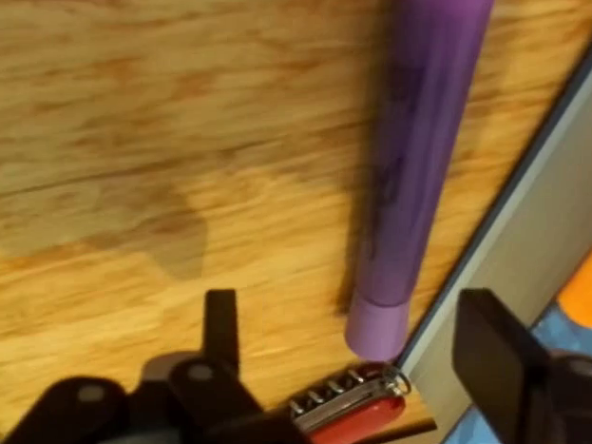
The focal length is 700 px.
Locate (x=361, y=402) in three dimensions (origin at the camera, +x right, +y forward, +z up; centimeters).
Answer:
(2.1, 22.8, -5.9)

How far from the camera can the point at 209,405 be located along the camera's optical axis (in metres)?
0.111

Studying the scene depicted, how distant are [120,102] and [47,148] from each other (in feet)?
0.060

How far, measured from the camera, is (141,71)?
0.452 ft

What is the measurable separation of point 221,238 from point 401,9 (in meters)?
0.070

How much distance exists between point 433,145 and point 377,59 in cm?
2.2

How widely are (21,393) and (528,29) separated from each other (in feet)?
0.532

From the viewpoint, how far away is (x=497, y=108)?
17.6 cm

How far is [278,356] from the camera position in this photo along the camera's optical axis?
0.718ft

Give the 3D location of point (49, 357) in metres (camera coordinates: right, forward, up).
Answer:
(-0.069, 0.187, -0.038)

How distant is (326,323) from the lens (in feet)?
0.705

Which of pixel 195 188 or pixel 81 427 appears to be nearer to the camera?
pixel 81 427

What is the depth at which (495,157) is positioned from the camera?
187mm

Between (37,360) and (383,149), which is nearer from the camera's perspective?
(383,149)

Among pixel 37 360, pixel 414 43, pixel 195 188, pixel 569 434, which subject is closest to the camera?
pixel 569 434

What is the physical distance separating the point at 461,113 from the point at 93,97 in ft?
0.253

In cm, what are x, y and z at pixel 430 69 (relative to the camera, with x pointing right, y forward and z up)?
(2.6, 14.3, 3.0)

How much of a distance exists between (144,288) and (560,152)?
0.109 metres

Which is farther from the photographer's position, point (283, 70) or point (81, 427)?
point (283, 70)

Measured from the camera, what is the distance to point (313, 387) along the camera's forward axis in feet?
0.775

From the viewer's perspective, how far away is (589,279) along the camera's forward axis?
0.175m

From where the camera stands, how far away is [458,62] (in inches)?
5.59

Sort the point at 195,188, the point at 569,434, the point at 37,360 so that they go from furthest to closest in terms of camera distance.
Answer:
the point at 37,360, the point at 195,188, the point at 569,434
